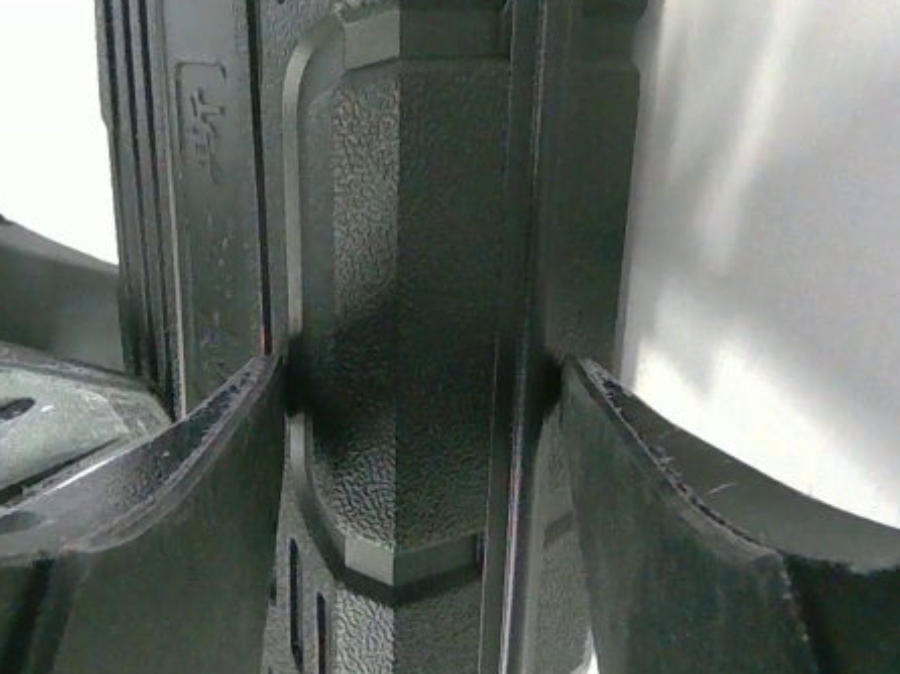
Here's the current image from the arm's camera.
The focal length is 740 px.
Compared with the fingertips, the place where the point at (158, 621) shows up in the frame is lower.
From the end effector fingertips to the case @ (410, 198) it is 4.3 centimetres.
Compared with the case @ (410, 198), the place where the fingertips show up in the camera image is lower.
